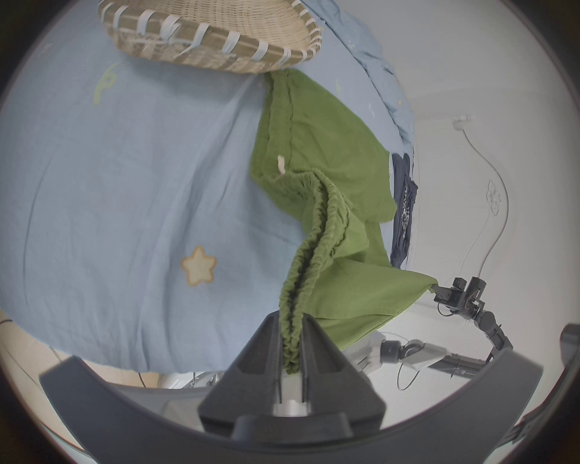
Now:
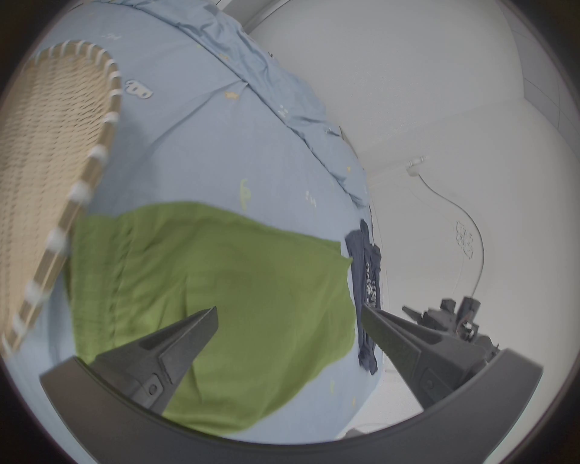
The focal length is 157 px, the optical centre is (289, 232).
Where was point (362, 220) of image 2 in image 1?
[405, 154]
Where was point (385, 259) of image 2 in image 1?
[420, 197]
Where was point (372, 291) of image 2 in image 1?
[406, 213]
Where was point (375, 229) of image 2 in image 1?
[415, 170]
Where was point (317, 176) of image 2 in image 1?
[375, 100]
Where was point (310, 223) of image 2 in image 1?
[371, 126]
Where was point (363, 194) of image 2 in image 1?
[409, 130]
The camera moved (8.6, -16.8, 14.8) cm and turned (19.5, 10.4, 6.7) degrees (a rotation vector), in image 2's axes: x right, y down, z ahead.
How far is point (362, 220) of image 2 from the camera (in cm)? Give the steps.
In image 1: (405, 154)
Lens distortion: too large to triangulate
Depth by eye ≈ 78.2 cm
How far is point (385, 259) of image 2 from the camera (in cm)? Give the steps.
In image 1: (420, 197)
Lens distortion: too large to triangulate
Depth by eye ≈ 88.1 cm
